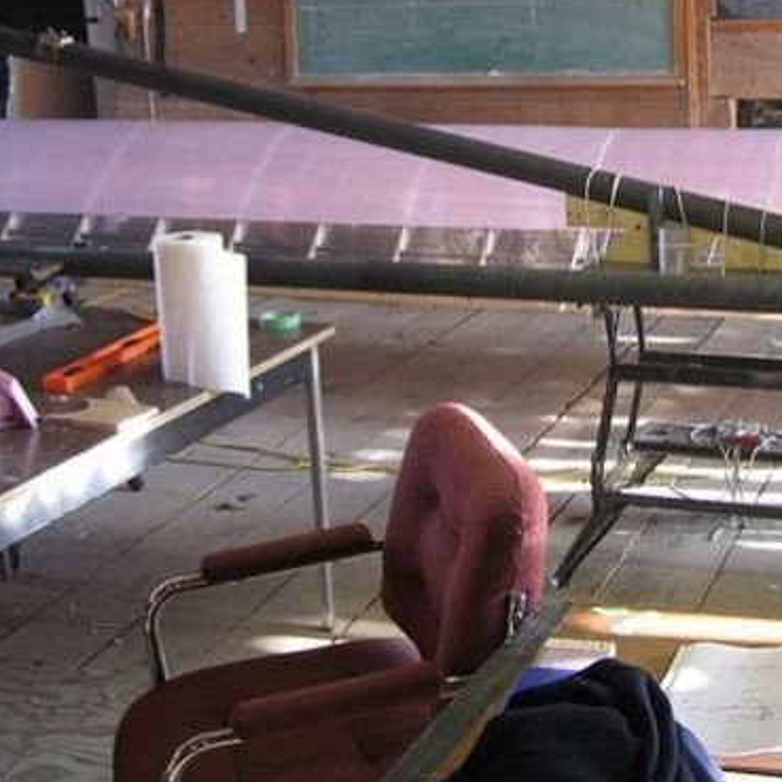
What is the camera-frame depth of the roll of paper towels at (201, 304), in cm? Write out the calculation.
Edges: (199, 230), (207, 392)
Actual size parallel to the image plane ≈ 30.2 cm
Size in pixels = √((207 − 199)² + (392 − 230)²) = 162 px
Focal length ≈ 1610 px
Distance = focal length × actual size / size in pixels = 1610 × 30.2 / 162 = 300.1 cm
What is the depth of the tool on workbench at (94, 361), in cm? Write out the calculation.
Edges: (44, 392), (159, 334)
Actual size parallel to the image plane ≈ 24.9 cm
Size in pixels = √((159 − 44)² + (392 − 334)²) = 129 px
Distance = focal length × actual size / size in pixels = 1610 × 24.9 / 129 = 310.8 cm
